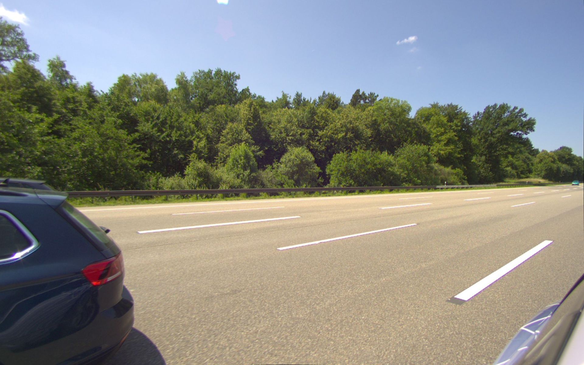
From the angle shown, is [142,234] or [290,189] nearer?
[142,234]

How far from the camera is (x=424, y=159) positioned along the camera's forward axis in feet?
167

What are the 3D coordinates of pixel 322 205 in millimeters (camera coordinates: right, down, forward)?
(2007, 1451, 17527)

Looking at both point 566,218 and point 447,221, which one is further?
point 566,218

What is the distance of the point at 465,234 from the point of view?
8336 mm

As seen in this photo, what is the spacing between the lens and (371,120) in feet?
194

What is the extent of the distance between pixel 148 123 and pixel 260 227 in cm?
2739

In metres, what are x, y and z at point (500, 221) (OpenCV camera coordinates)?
(7.61, 1.48, 10.80)

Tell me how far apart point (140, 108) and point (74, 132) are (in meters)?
12.4

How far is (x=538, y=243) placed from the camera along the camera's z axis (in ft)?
23.7

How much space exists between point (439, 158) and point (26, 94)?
66.1m

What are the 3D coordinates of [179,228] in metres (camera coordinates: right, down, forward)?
(-3.26, 1.42, 9.03)

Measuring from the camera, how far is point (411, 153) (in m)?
49.4

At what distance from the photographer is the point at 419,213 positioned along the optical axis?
13.4m

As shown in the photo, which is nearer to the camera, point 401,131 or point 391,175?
point 391,175

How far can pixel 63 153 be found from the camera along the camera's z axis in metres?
20.2

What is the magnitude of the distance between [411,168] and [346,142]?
11.2m

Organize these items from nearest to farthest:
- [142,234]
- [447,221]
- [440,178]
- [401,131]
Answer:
1. [142,234]
2. [447,221]
3. [440,178]
4. [401,131]

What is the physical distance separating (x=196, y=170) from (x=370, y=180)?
944 inches

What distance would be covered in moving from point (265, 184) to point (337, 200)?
10513mm

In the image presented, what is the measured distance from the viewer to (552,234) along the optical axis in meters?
8.37

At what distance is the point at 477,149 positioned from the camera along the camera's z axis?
78.8 m

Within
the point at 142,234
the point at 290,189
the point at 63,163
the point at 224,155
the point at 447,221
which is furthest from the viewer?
the point at 224,155
